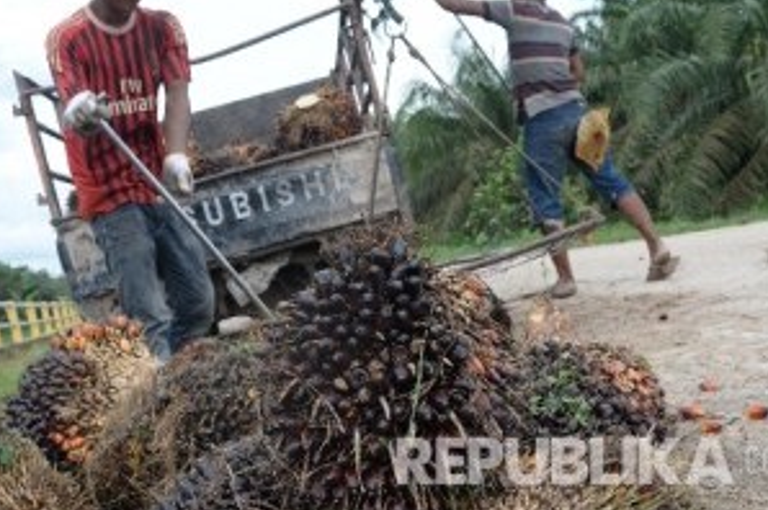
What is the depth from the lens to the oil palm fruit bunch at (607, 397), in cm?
252.0
